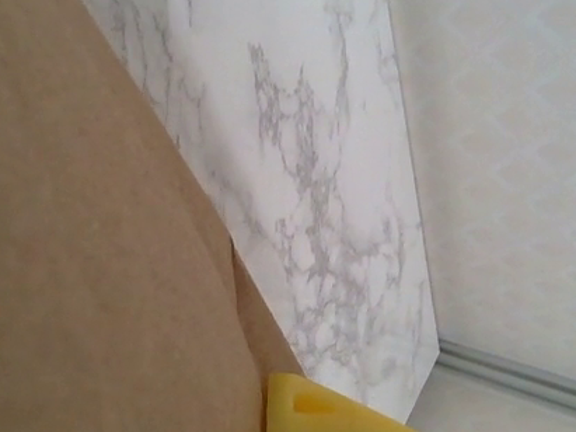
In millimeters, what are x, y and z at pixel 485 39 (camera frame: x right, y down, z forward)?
(162, -144, 464)

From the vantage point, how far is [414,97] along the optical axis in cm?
54.0

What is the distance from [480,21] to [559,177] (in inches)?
6.50

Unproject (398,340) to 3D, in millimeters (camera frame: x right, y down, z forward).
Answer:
(124, 140, 622)

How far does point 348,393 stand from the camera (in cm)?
53.3

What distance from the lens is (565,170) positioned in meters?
0.510

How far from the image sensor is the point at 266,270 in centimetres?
37.7

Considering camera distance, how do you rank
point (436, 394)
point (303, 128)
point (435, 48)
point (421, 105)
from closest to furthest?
point (303, 128)
point (435, 48)
point (421, 105)
point (436, 394)

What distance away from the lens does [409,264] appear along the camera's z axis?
60.5cm

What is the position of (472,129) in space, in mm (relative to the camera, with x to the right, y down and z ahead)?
(175, -81, 534)

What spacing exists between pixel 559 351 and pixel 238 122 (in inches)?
22.27

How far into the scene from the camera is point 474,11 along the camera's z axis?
1.488 feet

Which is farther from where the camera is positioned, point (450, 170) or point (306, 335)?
point (450, 170)

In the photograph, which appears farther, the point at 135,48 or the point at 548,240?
the point at 548,240

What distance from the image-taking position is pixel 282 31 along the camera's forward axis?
344mm

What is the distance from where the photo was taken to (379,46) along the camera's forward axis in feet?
1.481

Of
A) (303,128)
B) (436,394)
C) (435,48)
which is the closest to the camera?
(303,128)

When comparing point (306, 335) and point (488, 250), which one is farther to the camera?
point (488, 250)

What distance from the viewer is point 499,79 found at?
48.2 cm

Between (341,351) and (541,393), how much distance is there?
38.2 centimetres

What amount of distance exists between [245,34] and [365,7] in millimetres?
145

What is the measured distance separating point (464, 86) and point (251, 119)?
0.255 meters

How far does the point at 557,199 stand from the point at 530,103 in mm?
110
